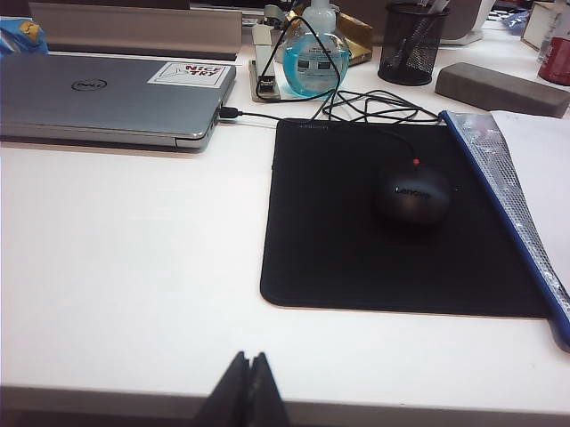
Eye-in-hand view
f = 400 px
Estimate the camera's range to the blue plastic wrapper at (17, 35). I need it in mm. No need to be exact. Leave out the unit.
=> 591
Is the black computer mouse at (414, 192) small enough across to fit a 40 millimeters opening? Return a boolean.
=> False
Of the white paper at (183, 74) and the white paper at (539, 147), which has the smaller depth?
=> white paper at (539, 147)
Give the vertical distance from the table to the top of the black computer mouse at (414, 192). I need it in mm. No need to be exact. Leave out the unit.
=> 35
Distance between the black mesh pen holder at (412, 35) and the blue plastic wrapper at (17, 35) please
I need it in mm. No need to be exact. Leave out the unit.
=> 576
